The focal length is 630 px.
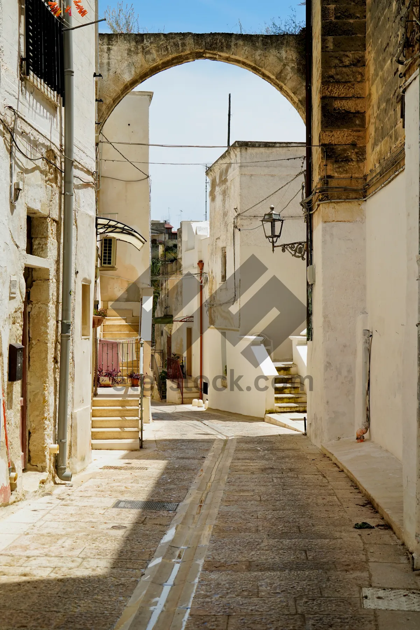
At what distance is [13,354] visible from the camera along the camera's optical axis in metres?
6.00

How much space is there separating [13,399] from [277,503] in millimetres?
2856

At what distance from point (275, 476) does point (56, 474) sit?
273 centimetres

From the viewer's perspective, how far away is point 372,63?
9.84 meters

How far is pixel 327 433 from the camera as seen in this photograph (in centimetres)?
1034

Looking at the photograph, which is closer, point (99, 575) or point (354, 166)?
point (99, 575)

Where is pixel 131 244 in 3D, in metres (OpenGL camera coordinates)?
(-2.21, 1.98, -17.69)

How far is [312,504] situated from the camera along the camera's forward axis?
6441 millimetres

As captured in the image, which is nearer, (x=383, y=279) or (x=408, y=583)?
(x=408, y=583)

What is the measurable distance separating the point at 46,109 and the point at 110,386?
7470mm

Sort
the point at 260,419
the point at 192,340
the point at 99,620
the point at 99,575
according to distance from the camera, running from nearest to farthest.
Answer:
the point at 99,620 < the point at 99,575 < the point at 260,419 < the point at 192,340

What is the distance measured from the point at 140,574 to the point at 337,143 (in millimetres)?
7930

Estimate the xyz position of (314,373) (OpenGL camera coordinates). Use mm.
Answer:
(1882, -1063, -11352)

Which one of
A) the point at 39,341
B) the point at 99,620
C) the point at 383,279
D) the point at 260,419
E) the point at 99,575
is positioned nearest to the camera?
the point at 99,620

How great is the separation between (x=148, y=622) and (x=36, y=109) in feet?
17.3

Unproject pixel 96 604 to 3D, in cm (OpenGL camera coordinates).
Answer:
(-71, -179, -391)

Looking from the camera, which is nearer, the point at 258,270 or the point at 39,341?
the point at 39,341

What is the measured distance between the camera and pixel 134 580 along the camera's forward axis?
171 inches

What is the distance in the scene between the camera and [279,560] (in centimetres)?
470

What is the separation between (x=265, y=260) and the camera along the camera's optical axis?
19.5 m

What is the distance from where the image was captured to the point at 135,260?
715 inches

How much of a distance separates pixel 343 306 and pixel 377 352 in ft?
4.25

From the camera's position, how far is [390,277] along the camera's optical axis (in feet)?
27.9
